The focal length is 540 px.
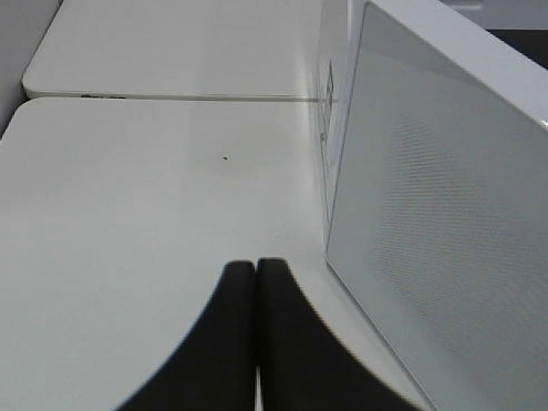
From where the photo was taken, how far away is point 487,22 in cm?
30.5

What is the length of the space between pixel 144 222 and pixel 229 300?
432mm

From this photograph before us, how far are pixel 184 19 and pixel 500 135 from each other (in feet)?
1.963

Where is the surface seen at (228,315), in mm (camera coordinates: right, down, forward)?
(-8, 19, 94)

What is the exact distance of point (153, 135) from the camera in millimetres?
594

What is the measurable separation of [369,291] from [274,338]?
1.156ft

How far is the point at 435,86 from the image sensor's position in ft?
0.886

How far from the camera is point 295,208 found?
52.9cm

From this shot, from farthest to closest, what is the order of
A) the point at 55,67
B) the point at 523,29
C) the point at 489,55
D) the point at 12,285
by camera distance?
1. the point at 55,67
2. the point at 12,285
3. the point at 523,29
4. the point at 489,55

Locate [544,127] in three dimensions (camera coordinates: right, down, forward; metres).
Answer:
(0.107, -0.031, 0.221)

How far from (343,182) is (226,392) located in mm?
334

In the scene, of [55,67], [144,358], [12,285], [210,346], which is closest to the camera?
[210,346]

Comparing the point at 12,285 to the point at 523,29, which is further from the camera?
the point at 12,285

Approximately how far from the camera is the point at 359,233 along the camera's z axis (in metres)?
0.408

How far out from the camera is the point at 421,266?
1.148ft

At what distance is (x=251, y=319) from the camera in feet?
0.314

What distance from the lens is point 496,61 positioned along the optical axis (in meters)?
0.249

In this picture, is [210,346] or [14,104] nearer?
[210,346]

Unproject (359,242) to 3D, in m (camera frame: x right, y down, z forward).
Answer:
(0.064, 0.027, 0.413)

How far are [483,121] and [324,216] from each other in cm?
26.5

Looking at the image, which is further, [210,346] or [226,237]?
[226,237]

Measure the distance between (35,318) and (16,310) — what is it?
2.0cm

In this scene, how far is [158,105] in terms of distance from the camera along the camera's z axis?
0.629 m
